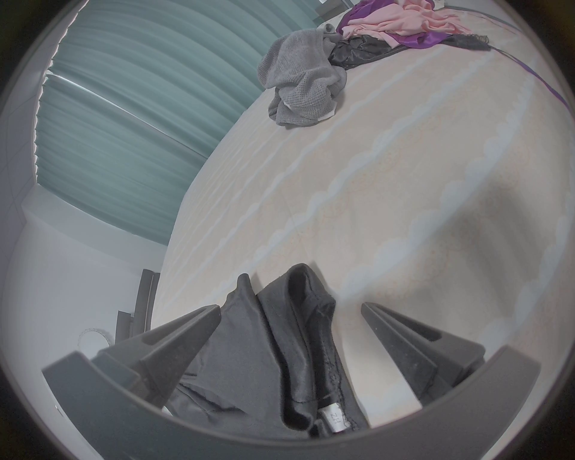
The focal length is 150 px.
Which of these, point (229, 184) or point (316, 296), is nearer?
point (316, 296)

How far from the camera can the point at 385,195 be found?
99 millimetres

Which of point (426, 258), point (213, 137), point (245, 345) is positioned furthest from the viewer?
point (213, 137)

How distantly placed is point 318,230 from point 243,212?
0.148m

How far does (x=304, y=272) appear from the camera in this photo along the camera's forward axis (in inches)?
4.41

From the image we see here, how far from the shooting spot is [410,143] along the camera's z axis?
0.310 ft

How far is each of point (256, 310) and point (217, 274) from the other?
13.0 cm

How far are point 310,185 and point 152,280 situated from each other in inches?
98.59

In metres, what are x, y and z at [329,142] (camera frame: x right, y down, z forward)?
(0.047, -0.099, 0.159)

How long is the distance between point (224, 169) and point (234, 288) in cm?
42.1

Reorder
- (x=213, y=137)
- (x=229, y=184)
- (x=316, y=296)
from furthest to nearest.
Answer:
(x=213, y=137) → (x=229, y=184) → (x=316, y=296)

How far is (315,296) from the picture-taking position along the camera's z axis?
100mm

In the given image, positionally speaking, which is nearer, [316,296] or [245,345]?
[316,296]

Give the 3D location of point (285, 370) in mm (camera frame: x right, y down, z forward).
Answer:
(-2, 106, 91)

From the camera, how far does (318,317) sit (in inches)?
3.69

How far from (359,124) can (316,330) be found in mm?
195

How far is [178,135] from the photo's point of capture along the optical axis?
43.03 inches

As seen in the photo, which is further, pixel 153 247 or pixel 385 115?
pixel 153 247

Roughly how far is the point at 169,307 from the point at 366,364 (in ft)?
1.883

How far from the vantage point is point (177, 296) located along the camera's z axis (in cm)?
35.7

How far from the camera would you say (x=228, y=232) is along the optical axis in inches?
9.75

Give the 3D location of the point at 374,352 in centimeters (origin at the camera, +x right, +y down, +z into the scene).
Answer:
(5.0, 7.2, 6.8)

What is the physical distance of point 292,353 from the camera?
0.092 meters
